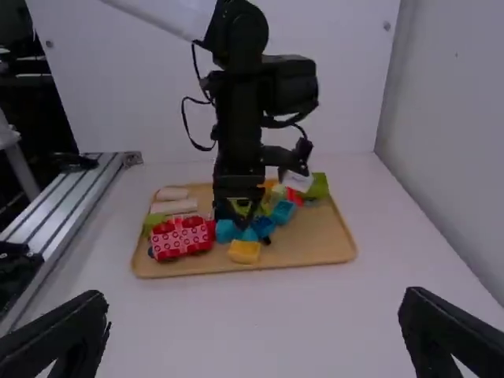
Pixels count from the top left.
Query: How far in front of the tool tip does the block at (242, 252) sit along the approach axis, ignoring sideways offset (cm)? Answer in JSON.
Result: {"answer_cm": 33.7}
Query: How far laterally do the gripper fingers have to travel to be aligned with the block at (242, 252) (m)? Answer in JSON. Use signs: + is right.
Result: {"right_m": -0.020}
